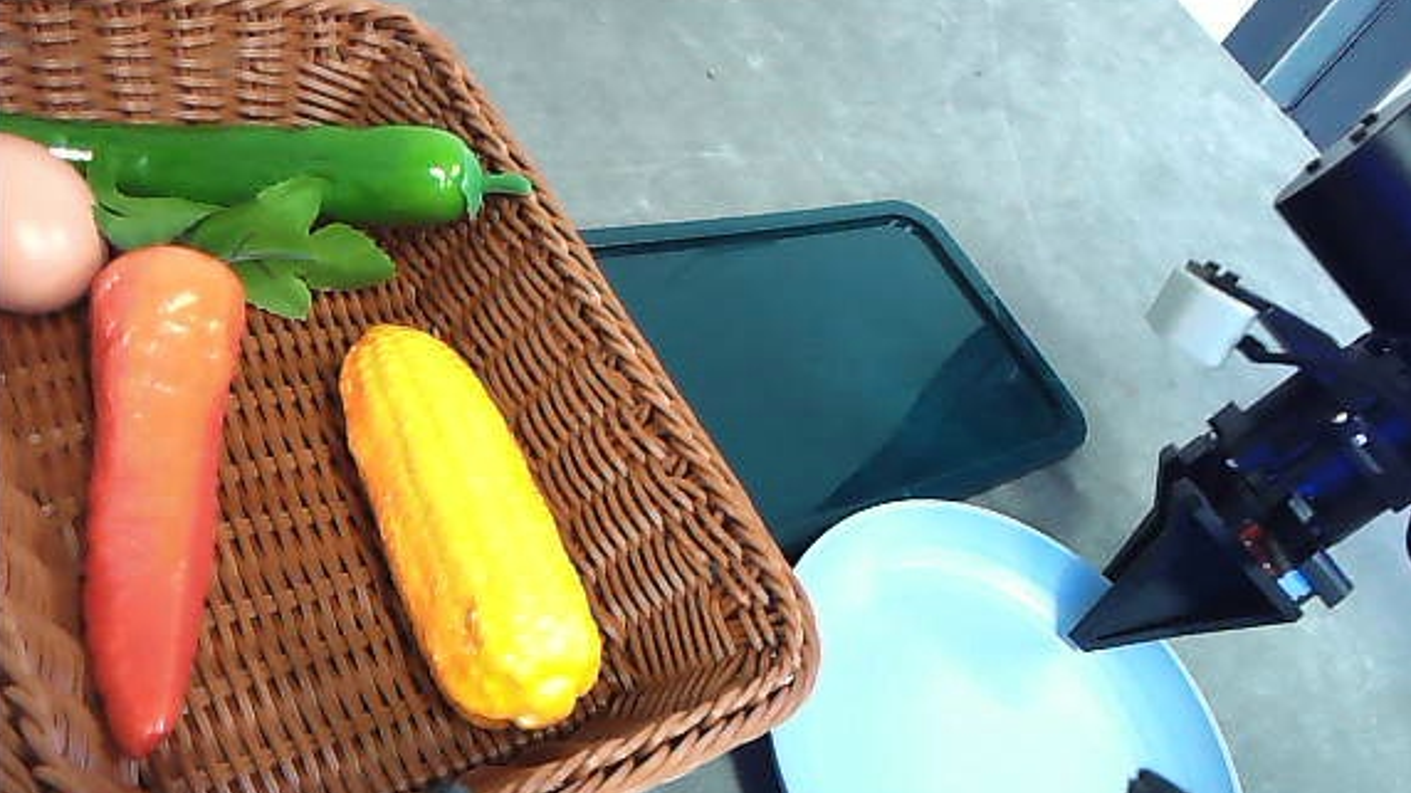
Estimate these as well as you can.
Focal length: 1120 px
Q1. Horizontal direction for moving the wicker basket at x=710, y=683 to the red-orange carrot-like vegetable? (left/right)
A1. Left

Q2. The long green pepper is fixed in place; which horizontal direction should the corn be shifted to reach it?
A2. Left

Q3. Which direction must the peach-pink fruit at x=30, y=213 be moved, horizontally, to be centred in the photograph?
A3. Right

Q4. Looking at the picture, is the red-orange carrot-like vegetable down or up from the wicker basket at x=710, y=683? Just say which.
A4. Up

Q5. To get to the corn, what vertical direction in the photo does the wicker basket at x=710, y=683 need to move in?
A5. Up

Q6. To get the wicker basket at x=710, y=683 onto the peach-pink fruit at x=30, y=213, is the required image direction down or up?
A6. Up

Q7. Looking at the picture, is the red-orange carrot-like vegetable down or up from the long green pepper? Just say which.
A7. Down

